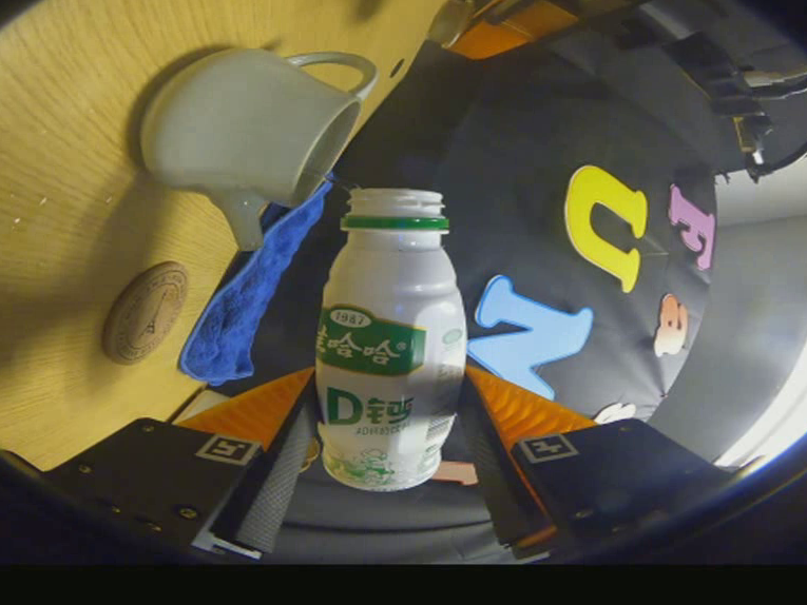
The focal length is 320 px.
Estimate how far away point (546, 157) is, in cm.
49.1
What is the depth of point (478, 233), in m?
0.507
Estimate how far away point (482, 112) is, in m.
0.495
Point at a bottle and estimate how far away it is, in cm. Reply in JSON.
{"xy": [391, 337], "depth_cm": 10.1}
